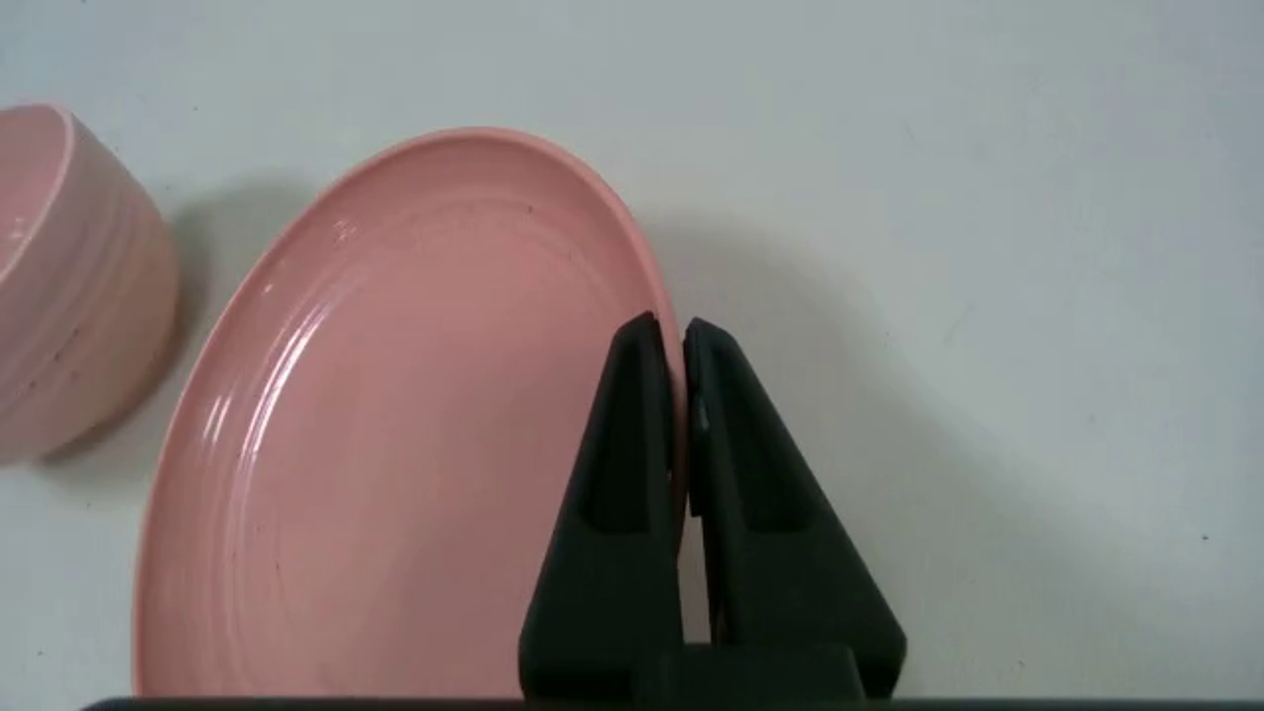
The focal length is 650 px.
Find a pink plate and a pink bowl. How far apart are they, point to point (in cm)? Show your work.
Pink plate: pixel (376, 433), depth ≈ 16.5 cm
Pink bowl: pixel (85, 245), depth ≈ 20.7 cm
Offset across the image ≈ 12.3 cm
Depth offset = 20.7 − 16.5 = 4.2 cm
Straight-line distance = √(offset across the image² + depth offset²) = √(12.3² + 4.2²) = 13.0 cm
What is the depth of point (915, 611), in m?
0.130
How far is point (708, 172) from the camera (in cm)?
20.1
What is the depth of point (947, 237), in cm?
16.4
